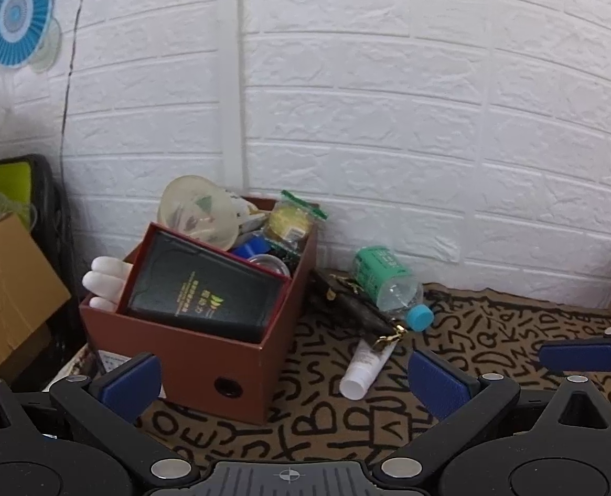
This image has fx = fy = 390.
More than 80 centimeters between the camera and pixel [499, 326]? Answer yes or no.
No
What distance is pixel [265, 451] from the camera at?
32.5 centimeters
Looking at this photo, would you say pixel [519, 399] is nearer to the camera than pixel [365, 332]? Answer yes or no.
Yes
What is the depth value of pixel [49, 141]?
60.1 centimeters
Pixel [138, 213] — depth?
63.2 centimeters
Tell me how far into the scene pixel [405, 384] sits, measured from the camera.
39.3 centimeters
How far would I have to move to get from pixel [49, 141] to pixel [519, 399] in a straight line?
78.2 centimeters
